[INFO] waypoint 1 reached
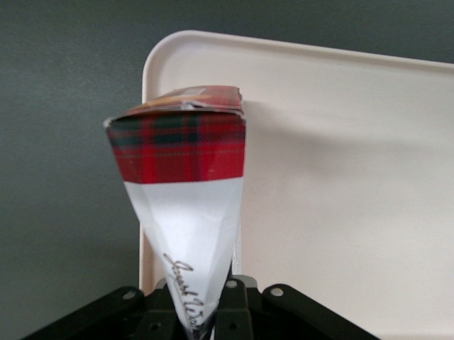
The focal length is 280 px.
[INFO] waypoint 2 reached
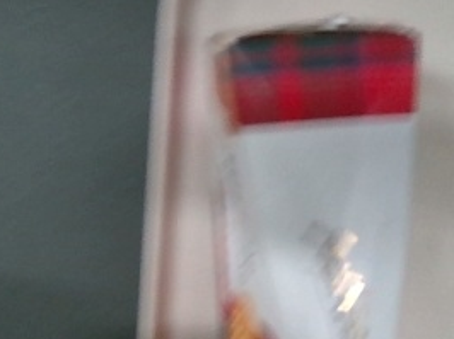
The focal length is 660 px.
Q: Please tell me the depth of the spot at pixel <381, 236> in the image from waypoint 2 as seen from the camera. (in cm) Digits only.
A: 13.6
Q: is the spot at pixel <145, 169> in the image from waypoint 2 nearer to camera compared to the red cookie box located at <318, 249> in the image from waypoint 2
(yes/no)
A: No.
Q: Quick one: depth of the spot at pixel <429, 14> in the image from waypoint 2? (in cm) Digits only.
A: 22.8
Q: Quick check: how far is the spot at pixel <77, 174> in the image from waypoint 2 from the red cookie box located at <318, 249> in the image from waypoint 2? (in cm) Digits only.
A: 12.7
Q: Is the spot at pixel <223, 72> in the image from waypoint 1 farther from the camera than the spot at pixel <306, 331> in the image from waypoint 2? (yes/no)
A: Yes.
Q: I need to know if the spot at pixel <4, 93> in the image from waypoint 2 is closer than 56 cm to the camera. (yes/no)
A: Yes.
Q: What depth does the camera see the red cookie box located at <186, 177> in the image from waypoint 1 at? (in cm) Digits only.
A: 8.7
